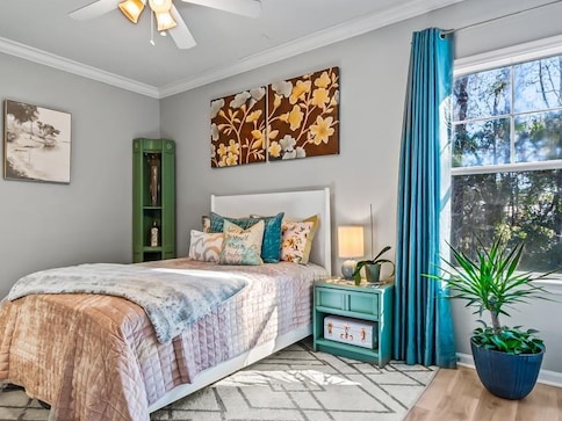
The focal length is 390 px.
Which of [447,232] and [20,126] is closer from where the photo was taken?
[447,232]

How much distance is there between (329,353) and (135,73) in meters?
3.55

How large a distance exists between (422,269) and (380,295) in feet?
1.18

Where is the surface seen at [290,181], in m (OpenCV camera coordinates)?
(0.10, -0.28, 3.73)

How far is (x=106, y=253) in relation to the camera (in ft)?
14.4

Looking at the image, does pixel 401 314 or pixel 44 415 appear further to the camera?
pixel 401 314

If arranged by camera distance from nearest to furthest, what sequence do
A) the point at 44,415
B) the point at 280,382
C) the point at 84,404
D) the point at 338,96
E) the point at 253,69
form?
1. the point at 84,404
2. the point at 44,415
3. the point at 280,382
4. the point at 338,96
5. the point at 253,69

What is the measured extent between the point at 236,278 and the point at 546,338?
1994 mm

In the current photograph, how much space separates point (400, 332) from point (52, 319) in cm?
219

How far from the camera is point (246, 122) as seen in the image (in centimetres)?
405

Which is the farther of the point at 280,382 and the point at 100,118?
the point at 100,118

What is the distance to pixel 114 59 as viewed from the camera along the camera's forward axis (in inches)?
157

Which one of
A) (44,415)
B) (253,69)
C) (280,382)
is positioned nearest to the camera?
(44,415)

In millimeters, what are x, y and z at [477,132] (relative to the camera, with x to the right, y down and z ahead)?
(1451, -572, 2814)

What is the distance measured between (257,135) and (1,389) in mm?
2803

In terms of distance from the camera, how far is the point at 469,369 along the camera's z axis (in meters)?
2.63

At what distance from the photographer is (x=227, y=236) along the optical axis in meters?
3.29

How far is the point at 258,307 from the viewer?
2.52m

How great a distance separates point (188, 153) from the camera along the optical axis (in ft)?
15.2

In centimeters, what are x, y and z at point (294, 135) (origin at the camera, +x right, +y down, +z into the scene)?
(13, -71, 367)

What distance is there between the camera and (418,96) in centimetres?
280

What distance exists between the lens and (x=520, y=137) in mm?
2613

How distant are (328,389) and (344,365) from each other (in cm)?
39
